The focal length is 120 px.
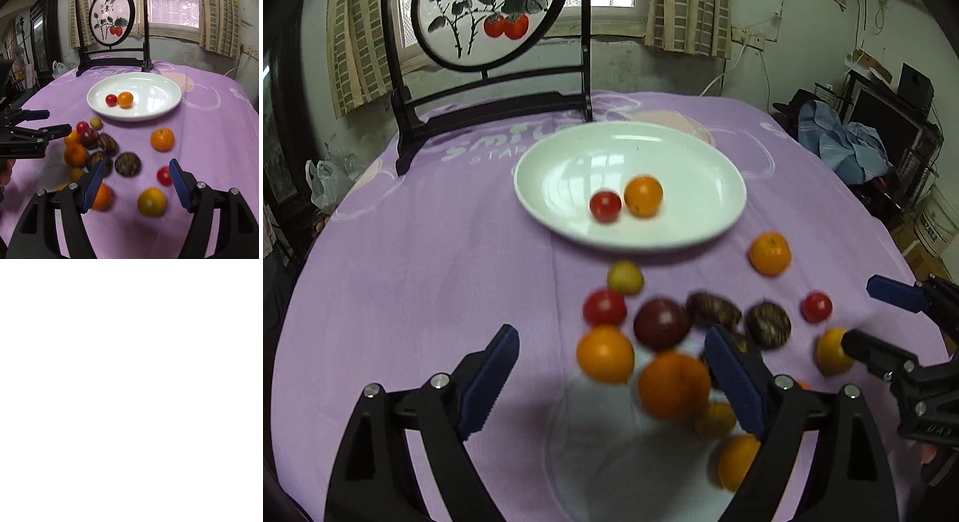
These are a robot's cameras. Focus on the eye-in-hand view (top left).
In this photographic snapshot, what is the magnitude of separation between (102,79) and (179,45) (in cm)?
80.0

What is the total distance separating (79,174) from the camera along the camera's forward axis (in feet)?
0.567

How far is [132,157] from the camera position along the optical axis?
189 millimetres

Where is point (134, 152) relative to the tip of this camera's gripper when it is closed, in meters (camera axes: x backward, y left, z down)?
(-0.088, 0.000, 0.004)

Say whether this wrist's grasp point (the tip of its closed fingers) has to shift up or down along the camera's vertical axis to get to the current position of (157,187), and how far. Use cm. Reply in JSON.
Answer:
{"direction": "down", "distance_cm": 5.1}

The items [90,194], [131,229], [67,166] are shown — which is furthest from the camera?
[67,166]

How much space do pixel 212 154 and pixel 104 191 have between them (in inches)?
7.54

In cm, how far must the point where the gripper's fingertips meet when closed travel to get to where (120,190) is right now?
7.3

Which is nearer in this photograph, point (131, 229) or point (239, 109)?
point (131, 229)

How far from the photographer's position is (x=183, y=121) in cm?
25.2

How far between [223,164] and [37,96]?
65.8 cm

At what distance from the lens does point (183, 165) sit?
0.601 ft

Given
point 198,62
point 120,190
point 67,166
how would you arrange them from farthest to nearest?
point 198,62
point 67,166
point 120,190

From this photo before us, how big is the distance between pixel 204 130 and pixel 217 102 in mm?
139

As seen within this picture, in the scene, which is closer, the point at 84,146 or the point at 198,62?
the point at 84,146

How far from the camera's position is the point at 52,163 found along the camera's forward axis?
0.210 metres

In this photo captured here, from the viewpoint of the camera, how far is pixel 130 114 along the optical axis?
11.00 inches

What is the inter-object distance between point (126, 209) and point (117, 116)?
0.538ft

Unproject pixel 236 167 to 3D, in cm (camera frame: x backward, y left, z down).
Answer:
(-15.3, -19.5, 7.1)

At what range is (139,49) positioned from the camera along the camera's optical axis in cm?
41.2

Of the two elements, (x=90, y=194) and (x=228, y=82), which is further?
(x=228, y=82)

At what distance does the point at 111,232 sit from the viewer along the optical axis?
0.123 metres

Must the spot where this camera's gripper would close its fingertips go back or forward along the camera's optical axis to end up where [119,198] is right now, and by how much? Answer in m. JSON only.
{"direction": "forward", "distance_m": 0.032}

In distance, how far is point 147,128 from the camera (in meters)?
0.254

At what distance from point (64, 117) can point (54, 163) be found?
0.142 meters

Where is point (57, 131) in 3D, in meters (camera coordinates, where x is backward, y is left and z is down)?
(-0.141, 0.094, 0.002)

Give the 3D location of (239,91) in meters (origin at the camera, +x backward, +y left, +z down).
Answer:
(-0.325, -0.435, -0.156)
